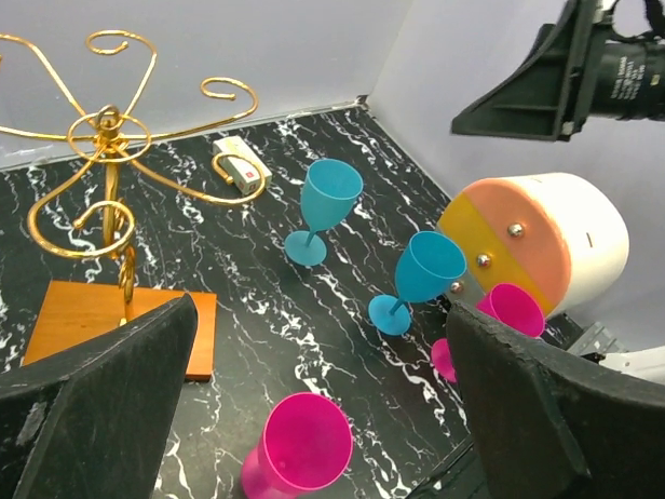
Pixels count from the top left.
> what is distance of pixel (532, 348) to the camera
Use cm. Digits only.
9.7
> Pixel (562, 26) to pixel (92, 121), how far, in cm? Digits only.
35.3
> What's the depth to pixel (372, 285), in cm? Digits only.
72.6
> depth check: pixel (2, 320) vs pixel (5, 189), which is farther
pixel (5, 189)
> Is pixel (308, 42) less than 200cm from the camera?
Yes.
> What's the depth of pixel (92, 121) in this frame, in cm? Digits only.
31.9
